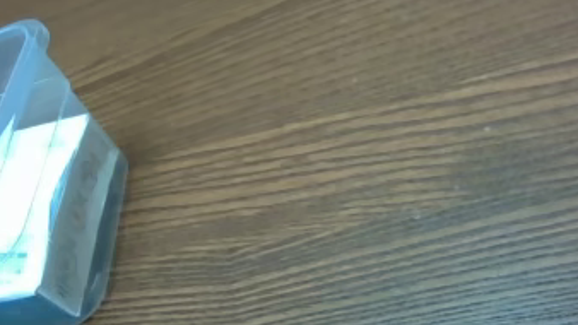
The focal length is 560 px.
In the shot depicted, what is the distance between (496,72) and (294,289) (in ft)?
0.483

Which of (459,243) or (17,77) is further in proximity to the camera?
(17,77)

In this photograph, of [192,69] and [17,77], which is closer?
[17,77]

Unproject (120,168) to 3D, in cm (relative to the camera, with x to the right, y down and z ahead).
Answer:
(-9.9, 0.4, 32.4)

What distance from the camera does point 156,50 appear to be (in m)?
0.406

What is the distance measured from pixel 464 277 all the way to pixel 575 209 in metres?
0.052

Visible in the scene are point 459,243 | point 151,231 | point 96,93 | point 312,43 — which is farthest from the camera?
point 96,93

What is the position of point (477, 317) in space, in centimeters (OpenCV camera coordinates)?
(7.2, 5.9, 21.0)

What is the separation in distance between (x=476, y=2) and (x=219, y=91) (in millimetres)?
159

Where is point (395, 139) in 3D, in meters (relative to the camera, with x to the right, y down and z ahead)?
(0.053, -0.011, 0.276)

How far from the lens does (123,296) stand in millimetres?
276

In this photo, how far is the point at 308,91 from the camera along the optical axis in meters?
0.320

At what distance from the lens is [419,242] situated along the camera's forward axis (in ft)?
0.781

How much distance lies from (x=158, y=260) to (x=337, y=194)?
0.098 metres

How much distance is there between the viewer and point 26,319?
0.258 m

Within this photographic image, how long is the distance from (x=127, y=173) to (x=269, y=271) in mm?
124

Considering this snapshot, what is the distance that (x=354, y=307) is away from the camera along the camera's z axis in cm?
23.0

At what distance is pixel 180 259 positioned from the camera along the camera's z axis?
0.911 ft

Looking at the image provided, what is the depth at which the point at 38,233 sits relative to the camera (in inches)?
10.16

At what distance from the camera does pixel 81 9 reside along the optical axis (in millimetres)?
493

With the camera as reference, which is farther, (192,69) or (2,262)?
(192,69)

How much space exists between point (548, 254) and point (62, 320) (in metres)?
0.218

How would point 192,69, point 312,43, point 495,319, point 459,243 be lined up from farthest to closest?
point 192,69
point 312,43
point 459,243
point 495,319
